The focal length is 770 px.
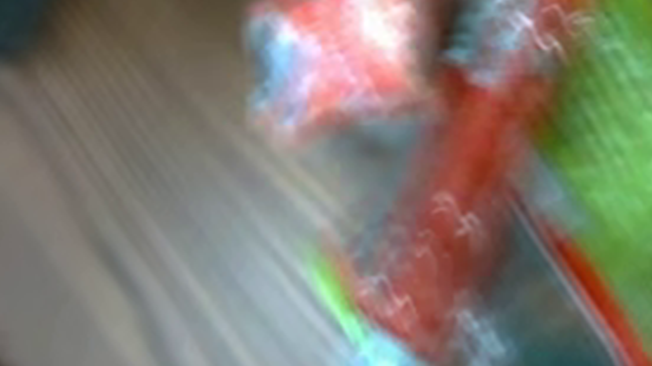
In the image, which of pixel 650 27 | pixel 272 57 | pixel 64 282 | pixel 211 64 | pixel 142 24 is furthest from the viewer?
pixel 64 282

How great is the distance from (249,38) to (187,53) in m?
0.040

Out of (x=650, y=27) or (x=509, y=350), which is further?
(x=509, y=350)

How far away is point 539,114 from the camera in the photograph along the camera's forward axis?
0.221 m

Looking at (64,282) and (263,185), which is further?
(64,282)

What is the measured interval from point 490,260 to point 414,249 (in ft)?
0.079

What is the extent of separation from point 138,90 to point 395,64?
188 mm

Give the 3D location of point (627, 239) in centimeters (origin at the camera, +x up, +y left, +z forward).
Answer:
(-1.6, -8.5, 20.6)

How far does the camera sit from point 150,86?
15.26 inches

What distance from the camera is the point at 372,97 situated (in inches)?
9.63

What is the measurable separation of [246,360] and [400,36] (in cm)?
16.1

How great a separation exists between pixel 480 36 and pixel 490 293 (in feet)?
0.267

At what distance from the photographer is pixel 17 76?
0.468m

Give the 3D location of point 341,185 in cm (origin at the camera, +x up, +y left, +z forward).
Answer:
(-0.1, -0.7, 30.3)

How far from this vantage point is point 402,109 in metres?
0.244

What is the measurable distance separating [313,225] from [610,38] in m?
0.147

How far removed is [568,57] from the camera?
216 mm

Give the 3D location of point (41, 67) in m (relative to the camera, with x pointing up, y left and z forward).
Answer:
(0.063, 0.149, 0.452)

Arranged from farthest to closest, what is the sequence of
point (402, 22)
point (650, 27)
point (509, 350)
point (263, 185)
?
point (263, 185), point (402, 22), point (509, 350), point (650, 27)

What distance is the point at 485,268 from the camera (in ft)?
0.748

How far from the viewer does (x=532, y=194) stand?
22.4 centimetres

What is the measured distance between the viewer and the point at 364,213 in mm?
295

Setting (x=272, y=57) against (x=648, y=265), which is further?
(x=272, y=57)
